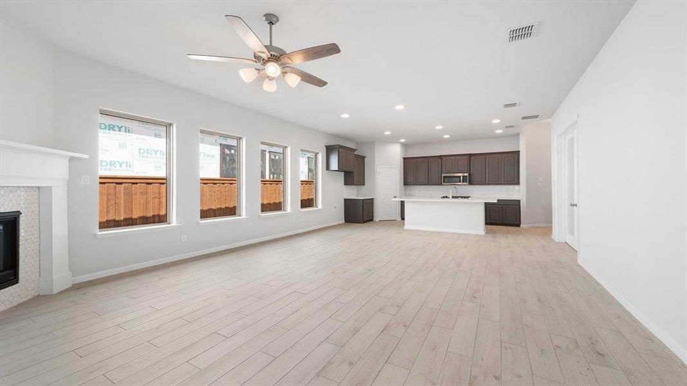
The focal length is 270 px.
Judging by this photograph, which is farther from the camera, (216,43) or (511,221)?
(511,221)

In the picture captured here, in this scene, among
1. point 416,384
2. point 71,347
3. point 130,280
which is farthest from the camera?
point 130,280

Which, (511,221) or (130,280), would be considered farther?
(511,221)

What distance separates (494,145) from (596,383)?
28.6 ft

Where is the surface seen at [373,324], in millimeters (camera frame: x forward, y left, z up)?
(2342, -262, -1141)

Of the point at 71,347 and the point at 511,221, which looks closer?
the point at 71,347

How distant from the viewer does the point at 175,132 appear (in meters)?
4.44

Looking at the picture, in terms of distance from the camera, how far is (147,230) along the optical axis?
4.07 metres

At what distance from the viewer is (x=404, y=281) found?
3.42 meters

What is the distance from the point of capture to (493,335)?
7.08 feet

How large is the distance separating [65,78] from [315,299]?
13.2 feet

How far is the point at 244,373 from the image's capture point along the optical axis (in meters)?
1.72

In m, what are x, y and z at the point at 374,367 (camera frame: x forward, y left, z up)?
(1.77, -0.20, -1.15)

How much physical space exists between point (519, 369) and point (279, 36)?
3650mm

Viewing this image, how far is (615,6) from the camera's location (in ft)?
8.21

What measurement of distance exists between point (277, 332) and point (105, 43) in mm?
3732

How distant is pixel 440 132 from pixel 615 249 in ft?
19.2

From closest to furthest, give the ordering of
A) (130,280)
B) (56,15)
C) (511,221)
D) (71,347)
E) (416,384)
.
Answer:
(416,384) < (71,347) < (56,15) < (130,280) < (511,221)

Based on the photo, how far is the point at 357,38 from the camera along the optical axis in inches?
119

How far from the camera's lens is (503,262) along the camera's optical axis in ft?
14.2

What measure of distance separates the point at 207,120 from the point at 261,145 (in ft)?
4.93

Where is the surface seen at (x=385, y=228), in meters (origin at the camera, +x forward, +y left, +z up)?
(7.91, -1.24, -1.05)

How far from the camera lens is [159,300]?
2889mm
